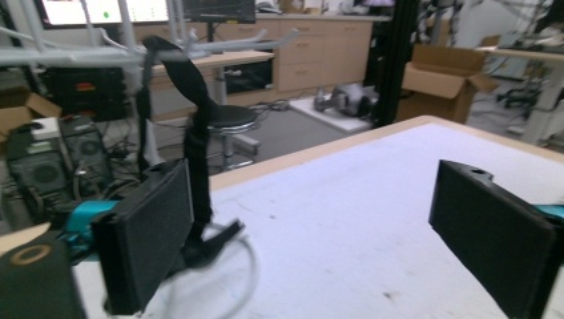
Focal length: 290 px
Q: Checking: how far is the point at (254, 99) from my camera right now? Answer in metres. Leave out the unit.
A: 3.0
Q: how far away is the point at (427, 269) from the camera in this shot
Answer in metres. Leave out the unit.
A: 0.3
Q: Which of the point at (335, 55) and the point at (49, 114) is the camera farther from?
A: point at (335, 55)
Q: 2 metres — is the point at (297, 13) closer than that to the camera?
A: no
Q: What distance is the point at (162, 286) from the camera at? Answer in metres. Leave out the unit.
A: 0.3
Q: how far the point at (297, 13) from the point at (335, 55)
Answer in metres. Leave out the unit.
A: 0.8
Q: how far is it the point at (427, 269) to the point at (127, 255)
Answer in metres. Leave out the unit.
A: 0.3
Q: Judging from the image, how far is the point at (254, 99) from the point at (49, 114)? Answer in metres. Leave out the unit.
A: 1.7
